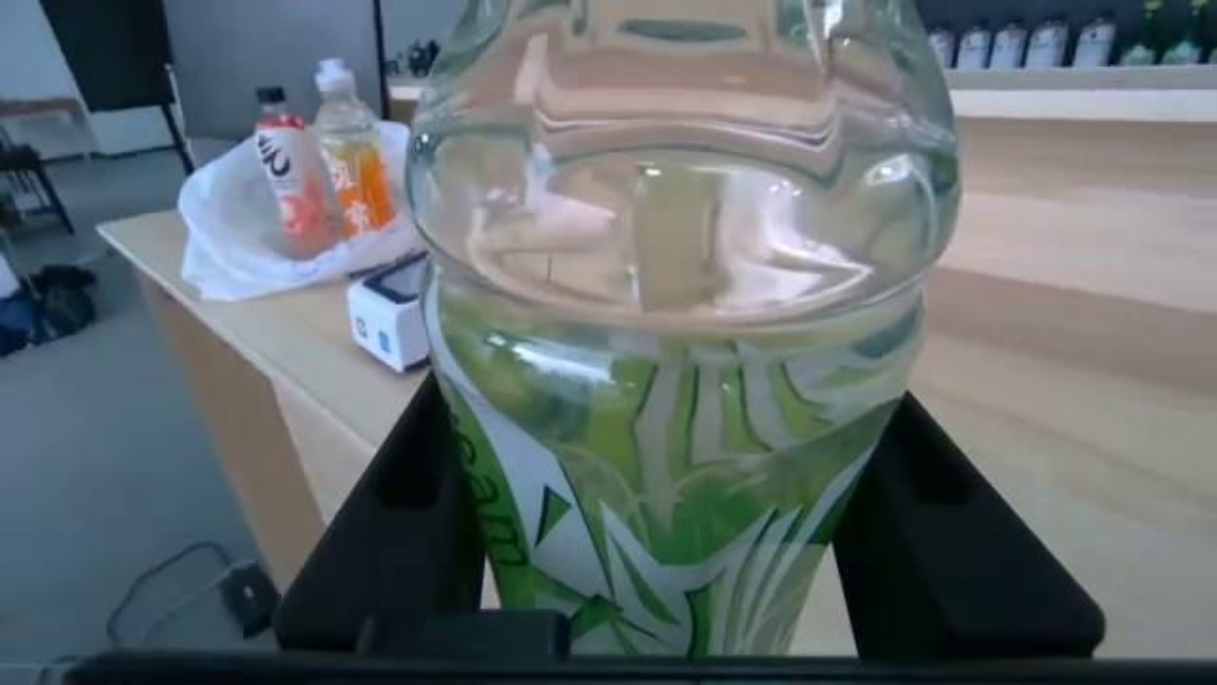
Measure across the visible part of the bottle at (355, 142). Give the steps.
Actual span ≈ 6.7 cm
Edge pixels: (322, 153), (378, 136)
Span in pixels = √((378 − 322)² + (153 − 136)²) = 59 px
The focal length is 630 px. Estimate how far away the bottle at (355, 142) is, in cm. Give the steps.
Distance from the camera = focal length × actual span / span in pixels = 630 × 6.7 / 59 = 71.5 cm
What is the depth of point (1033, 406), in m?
0.375
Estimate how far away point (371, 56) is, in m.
1.023
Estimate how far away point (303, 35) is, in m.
1.101
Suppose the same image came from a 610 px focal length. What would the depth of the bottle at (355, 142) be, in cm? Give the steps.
Distance from the camera = focal length × actual span / span in pixels = 610 × 6.7 / 59 = 69.3 cm
